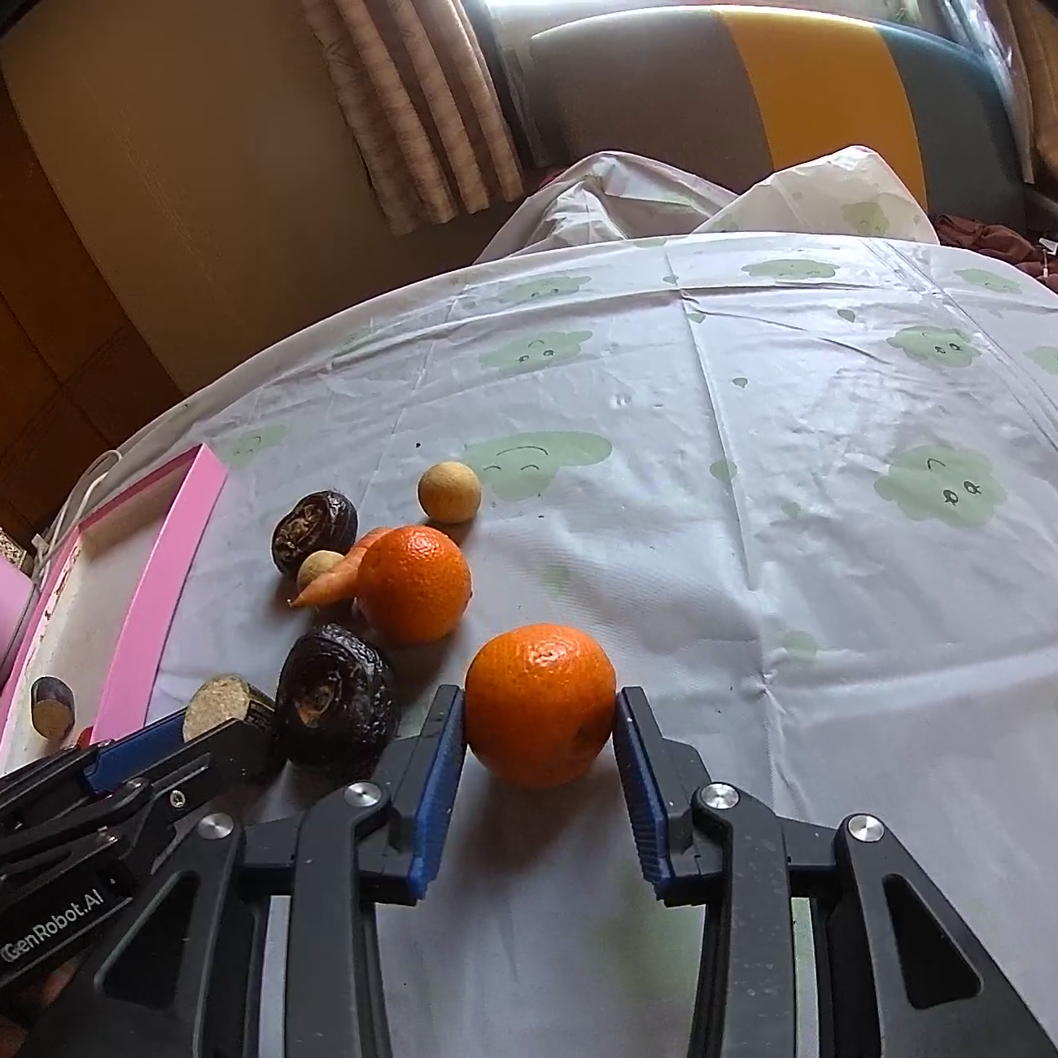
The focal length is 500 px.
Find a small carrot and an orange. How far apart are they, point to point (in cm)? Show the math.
Small carrot: pixel (336, 585), depth: about 16.3 cm
Orange: pixel (539, 684), depth: about 10.9 cm
Offset across the image: about 7.2 cm
Depth offset = 16.3 - 10.9 = 5.4 cm
Distance = sqrt(offset across the image^2 + depth offset^2) = sqrt(7.2^2 + 5.4^2) = 9.0 cm
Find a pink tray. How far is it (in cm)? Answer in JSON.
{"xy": [110, 633], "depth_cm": 23.5}
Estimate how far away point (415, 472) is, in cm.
23.6
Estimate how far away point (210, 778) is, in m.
0.115
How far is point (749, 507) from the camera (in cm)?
16.7
